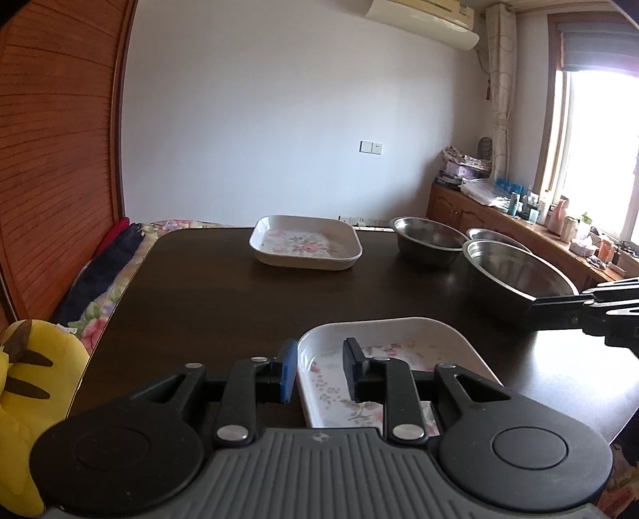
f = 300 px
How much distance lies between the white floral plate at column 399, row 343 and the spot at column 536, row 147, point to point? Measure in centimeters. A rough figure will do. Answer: 203 centimeters.
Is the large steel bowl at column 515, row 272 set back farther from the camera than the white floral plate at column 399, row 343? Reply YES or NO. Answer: YES.
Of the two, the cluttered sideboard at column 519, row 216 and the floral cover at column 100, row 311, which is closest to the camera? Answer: The floral cover.
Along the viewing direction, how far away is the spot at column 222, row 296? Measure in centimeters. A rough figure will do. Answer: 29 centimeters.
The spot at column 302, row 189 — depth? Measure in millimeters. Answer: 2011 millimeters.
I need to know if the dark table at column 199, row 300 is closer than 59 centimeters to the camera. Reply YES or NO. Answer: YES.
